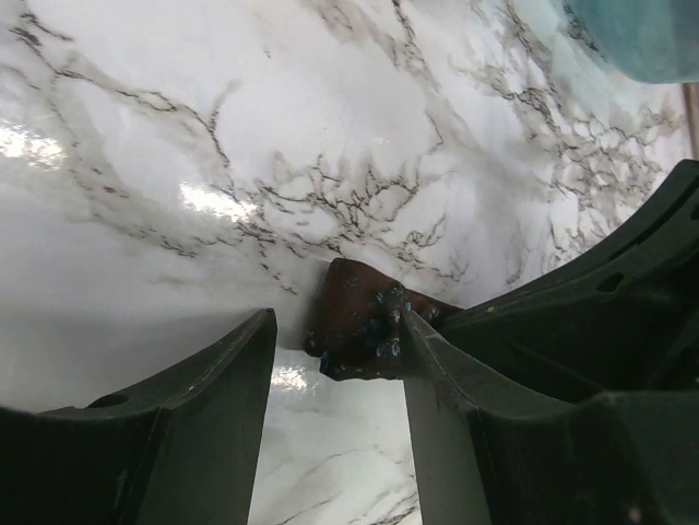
The estimated depth of point <439, 260> from the camera is 21.0 centimetres.
When point <215, 467> and point <60, 153> are compared by camera distance, the farther is point <60, 153>.
In this image, the depth of point <178, 506> is roughly 7.1 centimetres.
From the lens, point <487, 415> is about 6.1 centimetres away.
Of point <145, 125> and point <427, 319>, the one nearer the lens is point <145, 125>.
The distance separating point <487, 415> and point <178, 506> is roughly 5.3 centimetres.
From point <60, 153> to point <439, 260> it is 15.7 centimetres.
